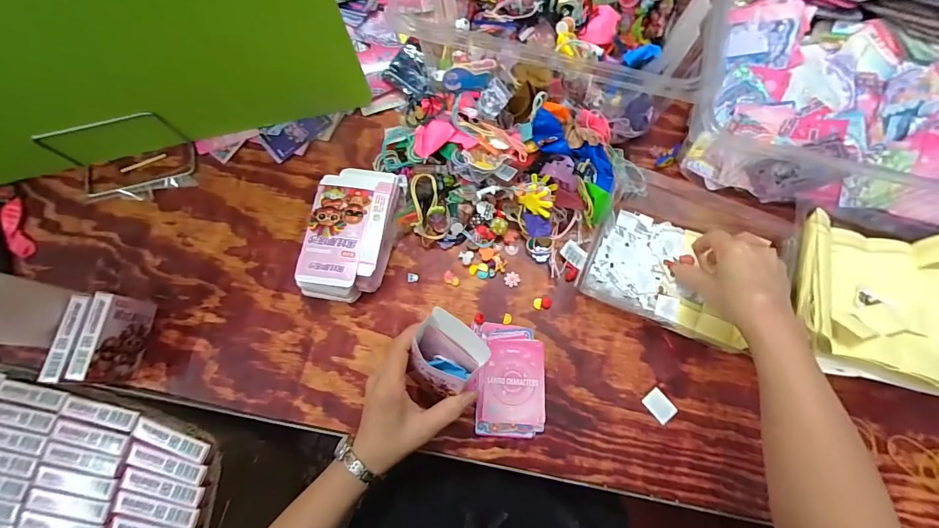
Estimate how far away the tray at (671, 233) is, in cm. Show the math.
Opposite edges: (576, 282), (747, 349)
Actual span ≈ 21.3 cm
Span in pixels = √((747 − 576)² + (349 − 282)²) = 184 px
Focal length ≈ 410 px
Distance from the camera = focal length × actual span / span in pixels = 410 × 21.3 / 184 = 47.5 cm
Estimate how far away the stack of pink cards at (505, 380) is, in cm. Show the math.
Opposite edges: (510, 325), (511, 437)
Actual span ≈ 12.7 cm
Span in pixels = √((511 − 510)² + (437 − 325)²) = 112 px
Distance from the camera = focal length × actual span / span in pixels = 410 × 12.7 / 112 = 46.5 cm
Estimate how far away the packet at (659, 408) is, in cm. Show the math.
Opposite edges: (648, 392), (671, 418)
Actual span ≈ 3.9 cm
Span in pixels = √((671 − 648)² + (418 − 392)²) = 35 px
Distance from the camera = focal length × actual span / span in pixels = 410 × 3.9 / 35 = 45.7 cm
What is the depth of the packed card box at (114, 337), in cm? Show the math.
Opposite edges: (126, 297), (97, 382)
Actual span ≈ 10.2 cm
Span in pixels = √((126 − 97)² + (382 − 297)²) = 90 px
Distance from the camera = focal length × actual span / span in pixels = 410 × 10.2 / 90 = 46.5 cm
